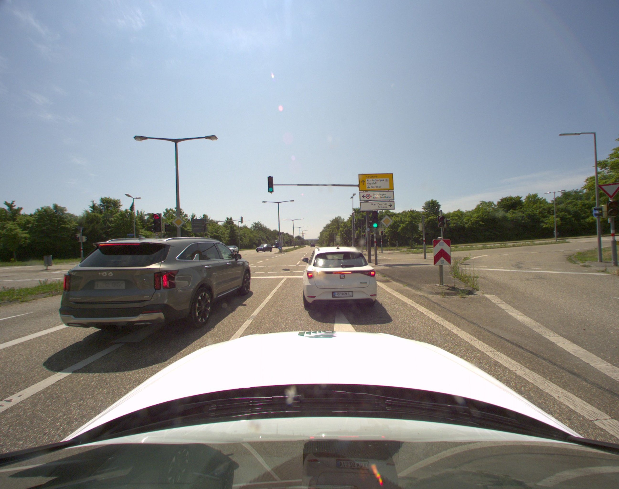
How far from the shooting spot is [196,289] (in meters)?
4.20

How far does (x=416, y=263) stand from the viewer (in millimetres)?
14919

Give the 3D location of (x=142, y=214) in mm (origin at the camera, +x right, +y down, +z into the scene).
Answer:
(-41360, -6882, 55831)

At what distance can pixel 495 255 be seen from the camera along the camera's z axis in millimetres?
20198

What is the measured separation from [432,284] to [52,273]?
886 inches

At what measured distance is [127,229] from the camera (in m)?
47.2

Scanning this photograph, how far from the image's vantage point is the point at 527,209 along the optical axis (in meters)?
57.5

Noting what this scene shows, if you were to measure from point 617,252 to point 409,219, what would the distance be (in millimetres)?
29439

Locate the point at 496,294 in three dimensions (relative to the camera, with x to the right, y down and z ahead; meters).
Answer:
(4.84, 1.33, 6.13)

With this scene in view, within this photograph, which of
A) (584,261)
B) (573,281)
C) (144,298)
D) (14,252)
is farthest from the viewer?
(14,252)

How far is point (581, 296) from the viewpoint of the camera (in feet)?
18.9

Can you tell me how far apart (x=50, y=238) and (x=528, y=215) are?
99489mm

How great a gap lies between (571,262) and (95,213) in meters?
72.3

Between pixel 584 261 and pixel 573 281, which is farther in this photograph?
pixel 584 261

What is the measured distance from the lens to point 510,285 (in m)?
7.38

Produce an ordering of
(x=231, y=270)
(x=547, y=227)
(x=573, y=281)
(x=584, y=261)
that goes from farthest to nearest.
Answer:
1. (x=547, y=227)
2. (x=584, y=261)
3. (x=573, y=281)
4. (x=231, y=270)

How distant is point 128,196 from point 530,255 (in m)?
40.1

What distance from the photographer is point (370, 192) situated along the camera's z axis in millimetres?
16976

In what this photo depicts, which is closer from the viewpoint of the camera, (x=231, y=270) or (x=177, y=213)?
(x=231, y=270)

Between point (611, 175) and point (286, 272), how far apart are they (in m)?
23.8

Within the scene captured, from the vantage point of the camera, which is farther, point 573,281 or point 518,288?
point 573,281

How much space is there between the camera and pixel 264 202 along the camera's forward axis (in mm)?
40679

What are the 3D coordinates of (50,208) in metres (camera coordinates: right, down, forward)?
(-48.23, -6.26, 42.43)
